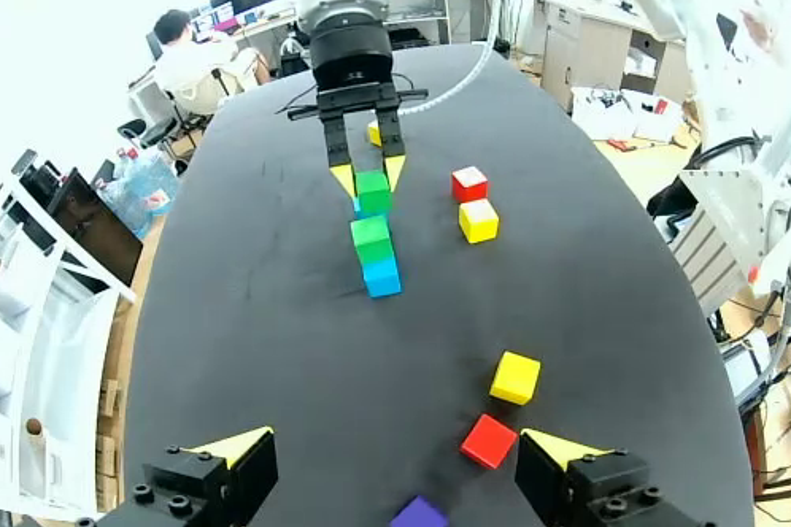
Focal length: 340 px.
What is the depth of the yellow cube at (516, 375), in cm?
26.2
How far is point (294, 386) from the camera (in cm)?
28.9
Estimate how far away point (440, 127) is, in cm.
44.3
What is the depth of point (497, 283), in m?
0.31
